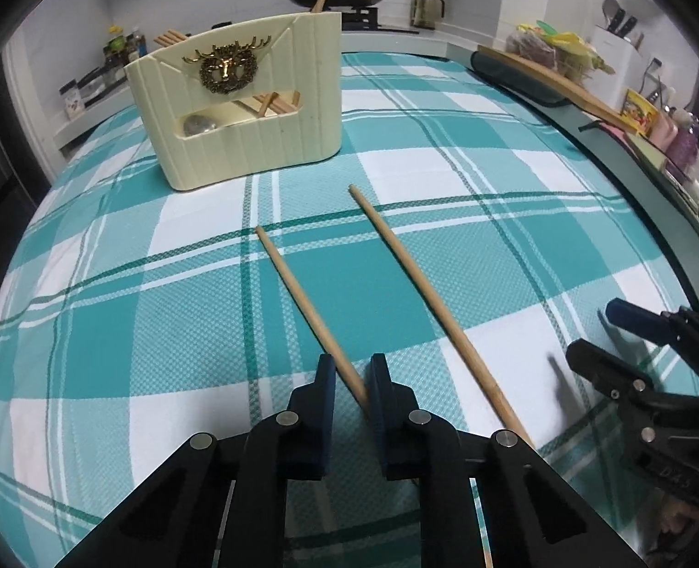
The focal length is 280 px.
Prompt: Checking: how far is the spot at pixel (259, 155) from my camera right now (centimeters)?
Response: 19.9cm.

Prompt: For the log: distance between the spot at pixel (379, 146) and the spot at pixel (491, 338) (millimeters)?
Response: 190mm.

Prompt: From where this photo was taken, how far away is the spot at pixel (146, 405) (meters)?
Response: 0.111m.

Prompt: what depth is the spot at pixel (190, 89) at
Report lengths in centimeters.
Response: 13.6cm.

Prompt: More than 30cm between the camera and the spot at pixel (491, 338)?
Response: Nope.

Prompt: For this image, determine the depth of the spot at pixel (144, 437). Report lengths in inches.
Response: 4.0in.

